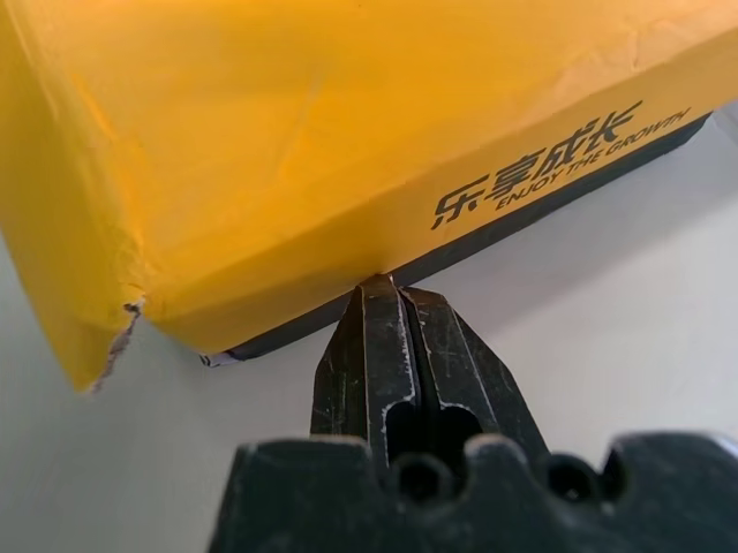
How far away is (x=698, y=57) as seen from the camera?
0.281 ft

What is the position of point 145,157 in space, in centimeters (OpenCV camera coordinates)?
(-3.6, -2.0, 7.6)

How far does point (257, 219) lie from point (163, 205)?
1.5cm

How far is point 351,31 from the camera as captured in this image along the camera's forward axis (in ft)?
0.292

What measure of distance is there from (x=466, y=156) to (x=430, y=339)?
0.031 metres

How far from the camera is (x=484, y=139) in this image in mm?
76

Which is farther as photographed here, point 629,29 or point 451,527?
point 629,29

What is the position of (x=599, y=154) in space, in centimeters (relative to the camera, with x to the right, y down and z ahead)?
(5.3, -2.7, 10.1)

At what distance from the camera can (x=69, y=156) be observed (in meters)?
0.077

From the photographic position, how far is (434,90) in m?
0.080

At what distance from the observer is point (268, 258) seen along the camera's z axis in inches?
2.91

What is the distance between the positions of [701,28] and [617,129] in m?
0.021

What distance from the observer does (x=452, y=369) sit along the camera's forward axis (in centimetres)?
6.6

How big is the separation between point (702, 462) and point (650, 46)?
0.070 metres

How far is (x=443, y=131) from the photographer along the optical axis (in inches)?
2.99

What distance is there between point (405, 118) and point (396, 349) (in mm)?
39

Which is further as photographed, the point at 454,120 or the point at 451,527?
the point at 454,120

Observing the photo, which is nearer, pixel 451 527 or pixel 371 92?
pixel 451 527

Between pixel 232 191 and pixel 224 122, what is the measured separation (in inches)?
0.60

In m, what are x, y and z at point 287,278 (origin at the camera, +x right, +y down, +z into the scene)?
(-0.013, 0.000, 0.082)

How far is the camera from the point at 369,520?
0.147ft
